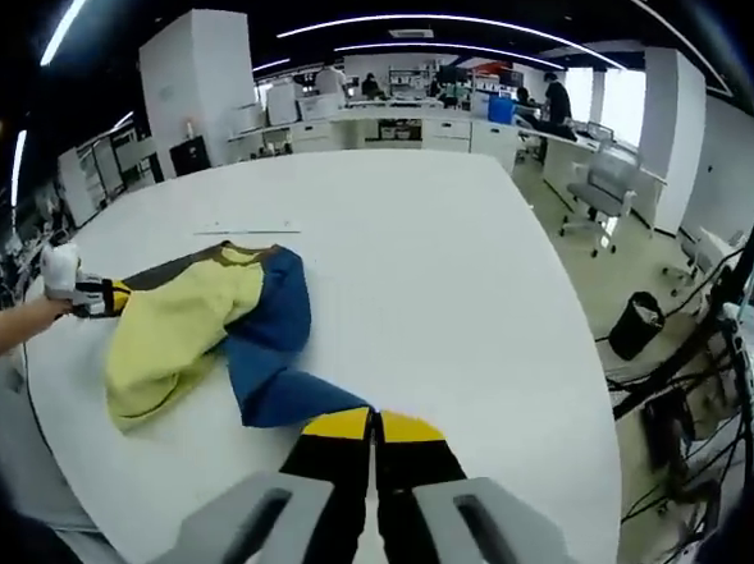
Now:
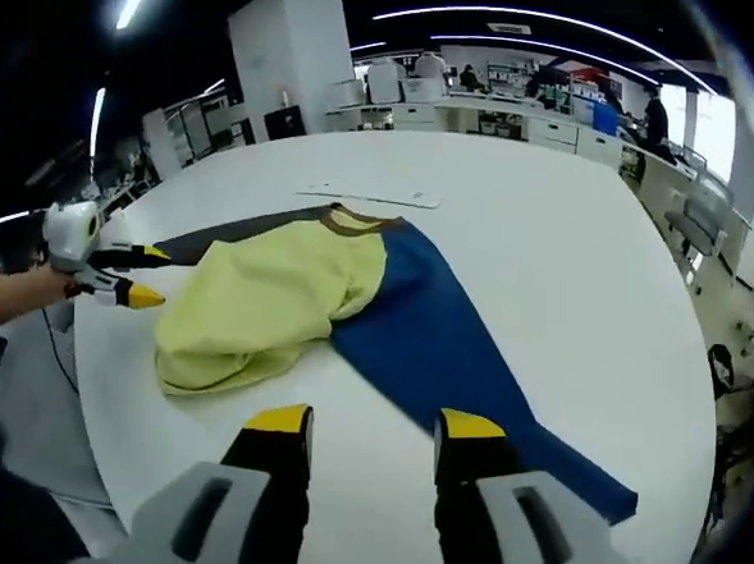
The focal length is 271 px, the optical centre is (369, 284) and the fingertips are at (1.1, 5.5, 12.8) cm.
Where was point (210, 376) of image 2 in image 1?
[152, 399]
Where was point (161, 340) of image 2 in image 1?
[113, 379]
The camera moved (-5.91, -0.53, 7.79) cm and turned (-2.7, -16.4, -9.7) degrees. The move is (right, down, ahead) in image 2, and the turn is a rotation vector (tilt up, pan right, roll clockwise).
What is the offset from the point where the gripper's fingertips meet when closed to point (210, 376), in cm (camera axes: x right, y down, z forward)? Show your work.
Same point in image 1: (152, 399)
Lens distortion: too large to triangulate
Depth by eye ≈ 19.6 cm
Right of the camera ≈ -13.8 cm
Down from the camera ≈ 8.0 cm
Offset = (right, down, depth) - fingertips = (-13.8, 8.0, 19.6) - (1.1, 5.5, 12.8) = (-14.9, 2.5, 6.8) cm
Between the fingers? no
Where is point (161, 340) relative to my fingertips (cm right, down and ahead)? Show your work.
Same point in image 1: (113, 379)
Lens distortion: too large to triangulate
Depth by eye ≈ 18.6 cm
Right of the camera ≈ -18.5 cm
Down from the camera ≈ 5.0 cm
Offset = (right, down, depth) - fingertips = (-18.5, 5.0, 18.6) - (1.1, 5.5, 12.8) = (-19.6, -0.5, 5.8) cm
Between the fingers? no
